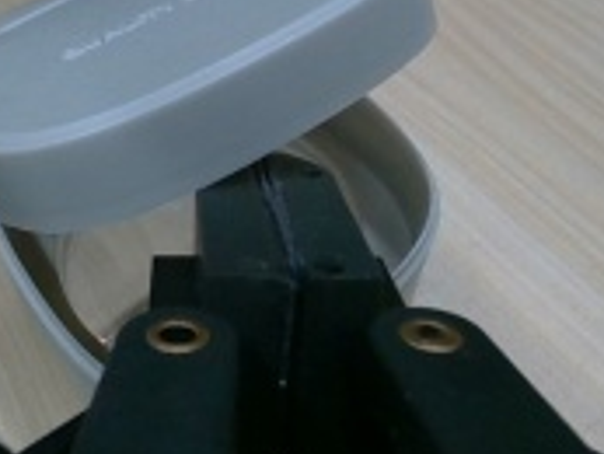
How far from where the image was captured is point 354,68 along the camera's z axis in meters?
0.106

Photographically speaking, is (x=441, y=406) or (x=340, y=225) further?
(x=340, y=225)

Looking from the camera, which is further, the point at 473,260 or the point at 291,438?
the point at 473,260

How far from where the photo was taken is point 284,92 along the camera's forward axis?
0.099m

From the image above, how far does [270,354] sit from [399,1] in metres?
0.055

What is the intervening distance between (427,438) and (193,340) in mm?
23

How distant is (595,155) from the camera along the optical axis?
10.84 inches

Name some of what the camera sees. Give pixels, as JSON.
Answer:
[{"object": "lid", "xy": [186, 64]}]

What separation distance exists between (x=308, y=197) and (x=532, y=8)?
0.818 ft

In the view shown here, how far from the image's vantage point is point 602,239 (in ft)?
0.844

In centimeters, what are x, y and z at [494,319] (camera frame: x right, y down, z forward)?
(5.6, 2.7, 24.0)

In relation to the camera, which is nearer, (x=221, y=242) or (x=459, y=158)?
(x=221, y=242)

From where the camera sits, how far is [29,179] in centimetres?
9.1

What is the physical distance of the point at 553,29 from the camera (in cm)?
30.7

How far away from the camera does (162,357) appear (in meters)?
0.068

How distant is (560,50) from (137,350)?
0.270 metres

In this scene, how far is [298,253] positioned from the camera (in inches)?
3.24

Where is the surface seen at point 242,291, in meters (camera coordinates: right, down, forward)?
(-0.006, 0.006, 0.077)
